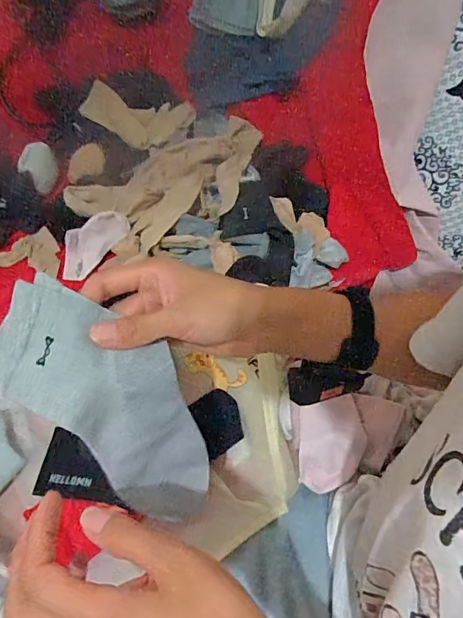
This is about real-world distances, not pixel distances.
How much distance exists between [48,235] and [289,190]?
1.349ft

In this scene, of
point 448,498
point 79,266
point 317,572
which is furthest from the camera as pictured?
point 79,266

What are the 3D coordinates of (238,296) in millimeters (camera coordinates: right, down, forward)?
(5, -10, 334)

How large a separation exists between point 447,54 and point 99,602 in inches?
25.82

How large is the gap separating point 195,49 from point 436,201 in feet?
1.575

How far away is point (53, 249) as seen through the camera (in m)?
0.718

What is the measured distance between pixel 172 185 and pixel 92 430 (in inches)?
17.94

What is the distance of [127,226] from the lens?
2.252ft

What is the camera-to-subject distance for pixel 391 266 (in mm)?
631

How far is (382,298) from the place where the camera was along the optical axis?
65.5 centimetres

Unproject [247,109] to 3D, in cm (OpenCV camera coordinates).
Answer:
(2.6, -33.5, 72.6)

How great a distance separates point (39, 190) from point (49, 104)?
15.0cm

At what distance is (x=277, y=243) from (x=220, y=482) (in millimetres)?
320

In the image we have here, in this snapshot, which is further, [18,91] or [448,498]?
[18,91]

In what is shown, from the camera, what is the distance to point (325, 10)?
59.6cm

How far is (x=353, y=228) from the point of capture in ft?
2.049

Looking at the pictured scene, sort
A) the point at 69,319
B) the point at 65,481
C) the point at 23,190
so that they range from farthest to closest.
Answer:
the point at 23,190, the point at 65,481, the point at 69,319

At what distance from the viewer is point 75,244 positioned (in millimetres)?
682

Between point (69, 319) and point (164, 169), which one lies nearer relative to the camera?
point (69, 319)

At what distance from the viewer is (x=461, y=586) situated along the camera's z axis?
18.2cm

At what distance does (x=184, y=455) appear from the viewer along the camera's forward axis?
375mm

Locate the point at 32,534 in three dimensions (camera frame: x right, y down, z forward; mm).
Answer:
(-117, 133, 255)

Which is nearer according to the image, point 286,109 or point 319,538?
point 319,538
